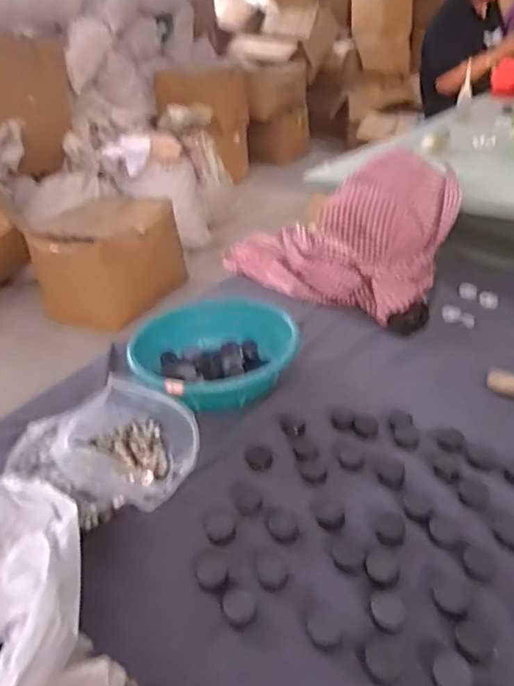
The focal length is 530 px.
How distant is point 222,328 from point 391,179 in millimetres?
451

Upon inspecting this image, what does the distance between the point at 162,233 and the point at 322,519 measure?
163.5 cm

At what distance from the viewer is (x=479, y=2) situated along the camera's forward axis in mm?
2186

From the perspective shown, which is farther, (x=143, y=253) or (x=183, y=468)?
(x=143, y=253)

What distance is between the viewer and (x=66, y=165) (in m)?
2.562

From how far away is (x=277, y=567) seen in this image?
0.566 metres

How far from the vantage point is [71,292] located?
197.4 cm

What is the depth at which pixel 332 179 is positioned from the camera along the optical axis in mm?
1147

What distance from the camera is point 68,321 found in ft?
6.670

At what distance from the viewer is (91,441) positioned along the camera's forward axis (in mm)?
720

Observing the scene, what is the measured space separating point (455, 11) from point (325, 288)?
6.345 feet

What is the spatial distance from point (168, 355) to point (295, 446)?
0.308 metres

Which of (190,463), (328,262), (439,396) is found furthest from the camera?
(328,262)

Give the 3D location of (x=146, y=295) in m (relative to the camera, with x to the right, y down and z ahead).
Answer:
(-0.443, -0.192, 2.146)

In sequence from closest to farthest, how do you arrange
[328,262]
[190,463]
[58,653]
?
[58,653], [190,463], [328,262]

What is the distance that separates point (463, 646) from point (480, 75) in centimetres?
217.9

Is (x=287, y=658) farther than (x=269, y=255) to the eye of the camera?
No

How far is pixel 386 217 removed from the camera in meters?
1.027

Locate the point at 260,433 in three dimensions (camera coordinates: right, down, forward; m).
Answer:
(0.005, 0.126, 0.740)

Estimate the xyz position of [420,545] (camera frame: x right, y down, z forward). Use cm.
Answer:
(17.8, 22.0, 57.0)

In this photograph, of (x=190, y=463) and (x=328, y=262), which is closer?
(x=190, y=463)

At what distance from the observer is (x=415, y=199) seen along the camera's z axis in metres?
1.010

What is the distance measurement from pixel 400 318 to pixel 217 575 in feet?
1.814
